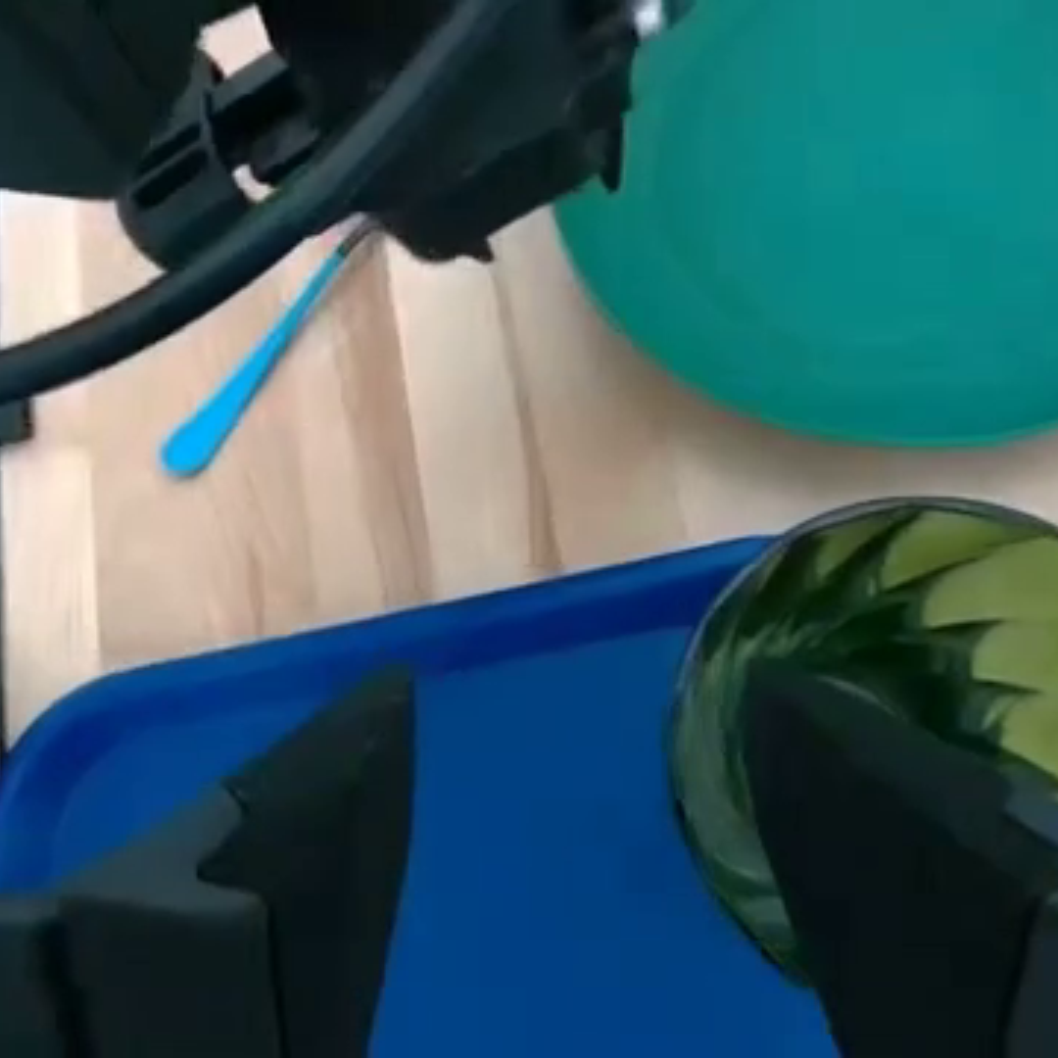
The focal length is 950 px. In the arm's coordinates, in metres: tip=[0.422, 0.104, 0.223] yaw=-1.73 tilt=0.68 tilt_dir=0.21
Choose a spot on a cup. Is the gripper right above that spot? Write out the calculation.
Cup: pixel (980, 706)
Where the gripper would land: (646, 732)
Gap right in the image ≈ 0.062 m
Gap up in the image ≈ 0.006 m
Image right, in the arm's axes = (cos(yaw), sin(yaw)) = (cos(-1.73), sin(-1.73)) = (-0.159, -0.987)
Image up, in the arm's axes = (-sin(yaw), cos(yaw)) = (0.987, -0.159)
Move = gap right · image right + gap up · image up = 0.062 · (-0.159, -0.987) + 0.006 · (0.987, -0.159) = (-0.004, -0.062) m
Target = tip + move = (0.422, 0.104) + (-0.004, -0.062) = (0.418, 0.042) m
Length of the move = √((-0.004)² + (-0.062)²) = 0.062 m
Lined up (within 0.02 m)? 0.062 ≥ 0.02, so no
